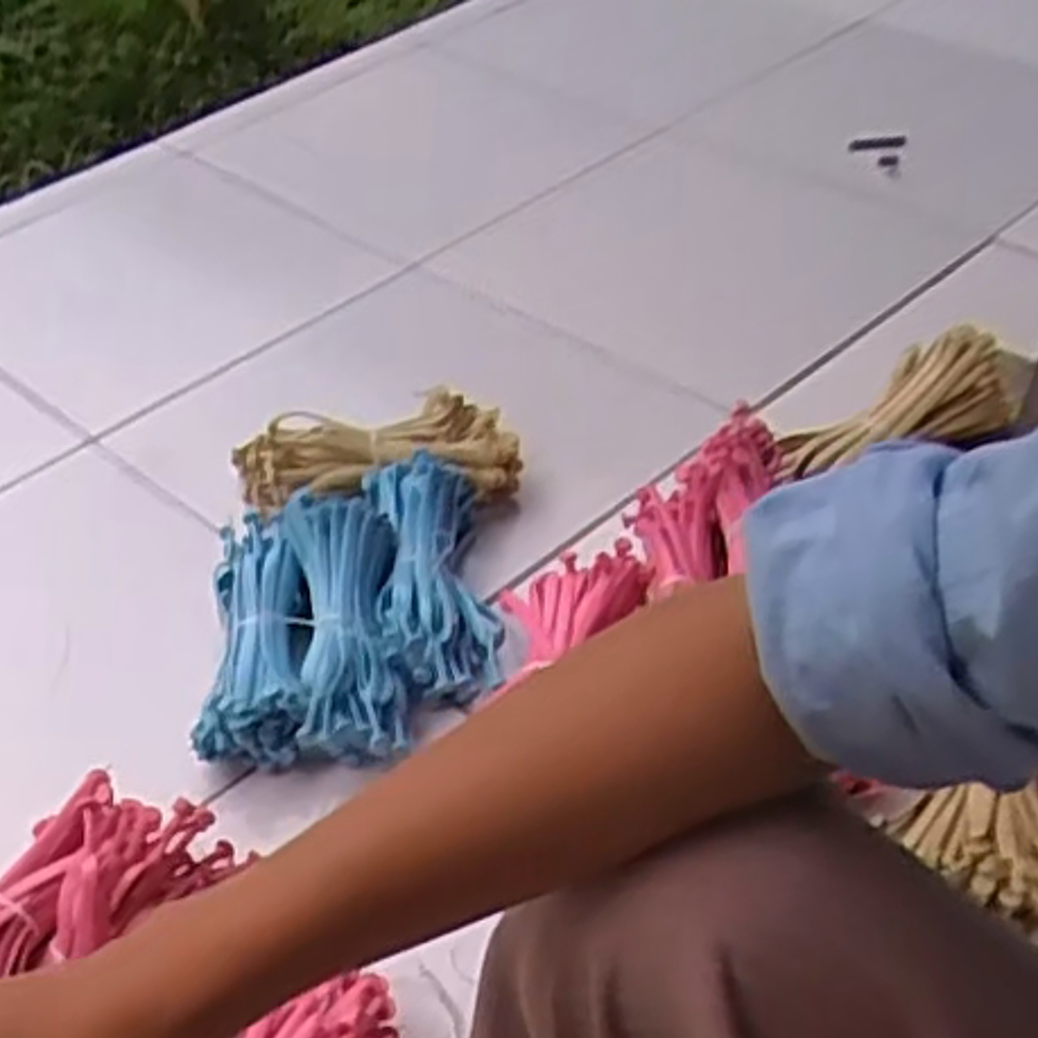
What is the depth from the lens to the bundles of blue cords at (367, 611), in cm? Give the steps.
Opposite edges: (383, 465), (383, 762)
True size across the line of sight ~ 20.9 cm
Apparent size = 762 - 465 = 297 px
Focal length ~ 1320 px
Distance from the camera = focal length * true size / apparent size = 1320 * 20.9 / 297 = 92.9 cm
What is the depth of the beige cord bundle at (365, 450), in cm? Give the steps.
Opposite edges: (231, 456), (521, 447)
True size across the line of sight ~ 22.9 cm
Apparent size = sqrt((521 - 231)**2 + (456 - 447)**2) = 290 px
Distance from the camera = focal length * true size / apparent size = 1320 * 22.9 / 290 = 104.2 cm
